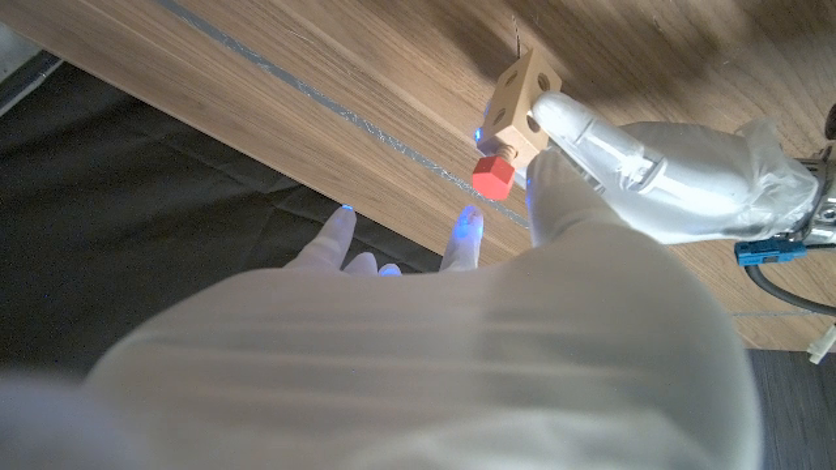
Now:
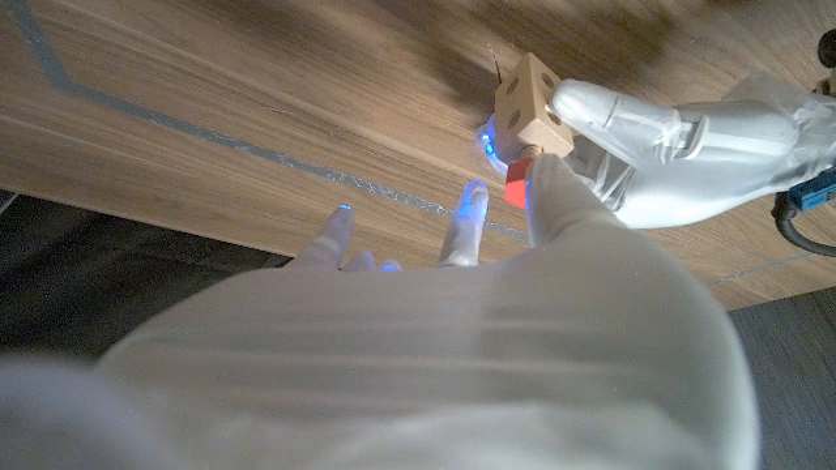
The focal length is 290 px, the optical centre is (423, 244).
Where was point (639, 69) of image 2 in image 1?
[665, 80]
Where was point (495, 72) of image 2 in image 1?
[515, 48]
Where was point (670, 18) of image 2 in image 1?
[708, 33]
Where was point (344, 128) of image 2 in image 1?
[361, 70]
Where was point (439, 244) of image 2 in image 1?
[440, 207]
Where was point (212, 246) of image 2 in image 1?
[231, 154]
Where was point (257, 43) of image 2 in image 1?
out of view
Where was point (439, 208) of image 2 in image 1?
[443, 172]
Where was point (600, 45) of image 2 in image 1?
[627, 43]
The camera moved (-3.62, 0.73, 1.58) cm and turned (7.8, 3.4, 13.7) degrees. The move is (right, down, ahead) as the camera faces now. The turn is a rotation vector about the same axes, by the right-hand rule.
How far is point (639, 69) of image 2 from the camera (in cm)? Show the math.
In image 1: (665, 80)
Lens distortion: small, but non-square pixels can throw off triangulation
Depth by eye: about 25.6 cm
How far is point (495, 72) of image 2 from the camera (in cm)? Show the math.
In image 1: (515, 48)
Lens distortion: small, but non-square pixels can throw off triangulation
Depth by eye: about 26.2 cm
